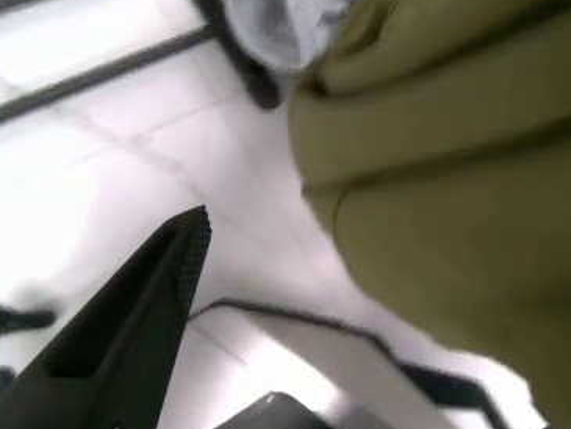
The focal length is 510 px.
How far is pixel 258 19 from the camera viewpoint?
1.371 ft

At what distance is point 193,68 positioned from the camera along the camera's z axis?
0.758 metres

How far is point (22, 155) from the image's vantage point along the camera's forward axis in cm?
70.1

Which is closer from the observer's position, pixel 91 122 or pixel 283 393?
pixel 283 393

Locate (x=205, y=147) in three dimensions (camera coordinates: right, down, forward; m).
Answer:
(-0.107, -0.091, 0.735)

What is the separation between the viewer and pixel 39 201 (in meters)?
0.691

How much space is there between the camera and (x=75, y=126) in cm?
71.9

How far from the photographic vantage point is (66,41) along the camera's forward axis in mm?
745

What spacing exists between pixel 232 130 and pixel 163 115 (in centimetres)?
9.4

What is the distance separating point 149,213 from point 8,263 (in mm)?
173

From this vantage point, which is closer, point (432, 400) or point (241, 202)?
point (432, 400)

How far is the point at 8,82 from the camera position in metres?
0.722

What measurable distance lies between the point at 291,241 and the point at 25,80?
0.408 metres

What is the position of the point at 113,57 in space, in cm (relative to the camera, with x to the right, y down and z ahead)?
(-23.2, -21.6, 74.9)

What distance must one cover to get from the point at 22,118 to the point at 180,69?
0.692 feet

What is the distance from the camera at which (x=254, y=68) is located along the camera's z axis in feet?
2.455

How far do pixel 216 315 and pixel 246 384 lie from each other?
6.2 centimetres

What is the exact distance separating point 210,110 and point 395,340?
0.424 m

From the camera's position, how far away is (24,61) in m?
0.731

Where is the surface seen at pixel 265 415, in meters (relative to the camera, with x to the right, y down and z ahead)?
(-0.015, 0.166, 0.418)

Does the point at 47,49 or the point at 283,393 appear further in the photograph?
the point at 47,49
